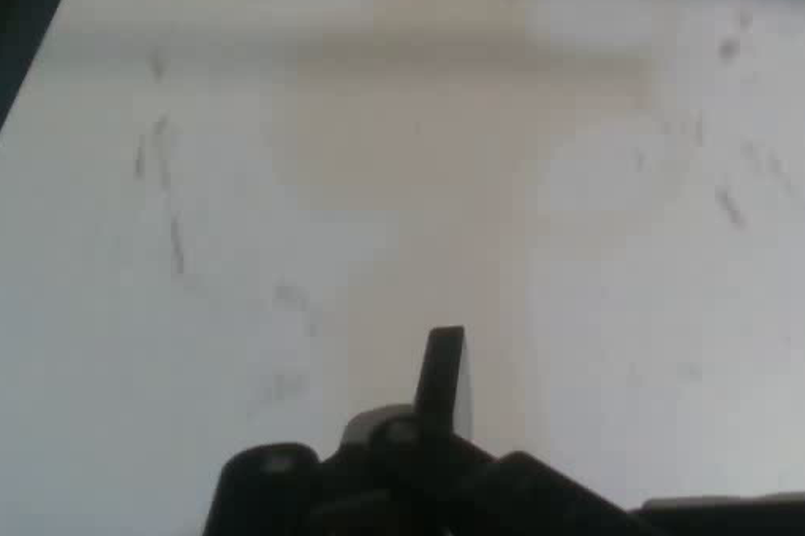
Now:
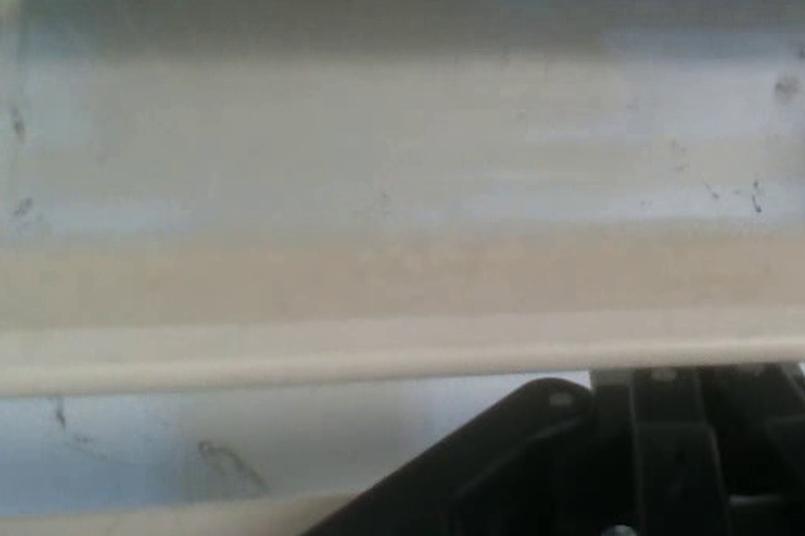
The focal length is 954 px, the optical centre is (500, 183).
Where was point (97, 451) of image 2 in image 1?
[205, 293]
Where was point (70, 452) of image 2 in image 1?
[187, 294]
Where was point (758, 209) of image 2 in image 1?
[696, 145]
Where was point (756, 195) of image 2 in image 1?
[696, 135]
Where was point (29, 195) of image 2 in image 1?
[163, 124]
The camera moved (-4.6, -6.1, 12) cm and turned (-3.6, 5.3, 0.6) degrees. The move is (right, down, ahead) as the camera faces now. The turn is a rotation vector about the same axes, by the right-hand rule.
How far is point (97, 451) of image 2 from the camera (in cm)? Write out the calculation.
Match in image 1: (205, 293)
Lens distortion: small
With the camera's turn undone = (205, 293) rotated by (3.6, -5.3, -0.6) degrees = (108, 239)
Shift in y = 239 - 451 = -212 px
Pixels from centre = 239 - 183 = 56 px
Depth = (focal length × move down - pixels from centre × move ahead) / shift = (954 × (-6.1) - 56 × 12) / (-212) = (-5819.4 - 672) / (-212) = -6491.4 / (-212) = 30.6 cm
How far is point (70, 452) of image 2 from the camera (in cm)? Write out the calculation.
Match in image 1: (187, 294)
Lens distortion: small
With the camera's turn undone = (187, 294) rotated by (3.6, -5.3, -0.6) degrees = (89, 240)
Shift in y = 240 - 452 = -212 px
Pixels from centre = 240 - 183 = 57 px
Depth = (focal length × move down - pixels from centre × move ahead) / shift = (954 × (-6.1) - 57 × 12) / (-212) = (-5819.4 - 684) / (-212) = -6503.4 / (-212) = 30.7 cm
